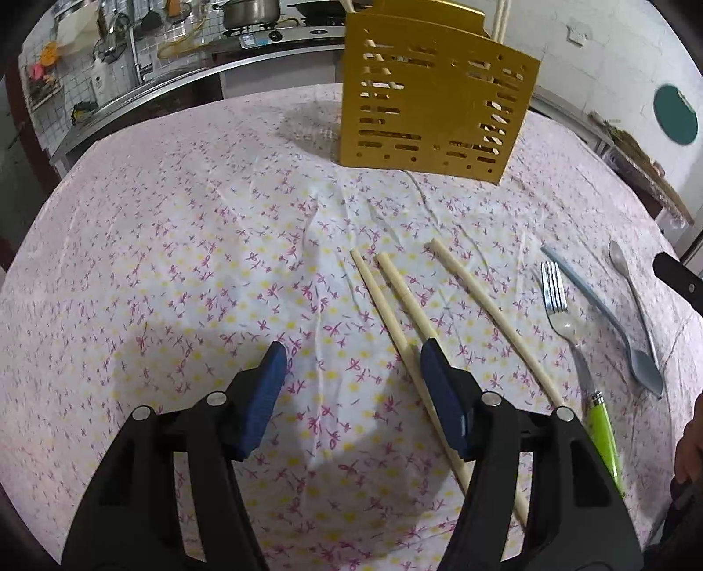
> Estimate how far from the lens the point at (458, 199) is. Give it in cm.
about 19.5 cm
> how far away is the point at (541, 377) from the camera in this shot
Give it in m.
about 0.116 m
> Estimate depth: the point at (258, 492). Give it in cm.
about 8.3 cm
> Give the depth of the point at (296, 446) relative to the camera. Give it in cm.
about 9.8 cm
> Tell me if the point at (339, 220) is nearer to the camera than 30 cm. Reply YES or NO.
YES
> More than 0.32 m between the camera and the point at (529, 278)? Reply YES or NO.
NO
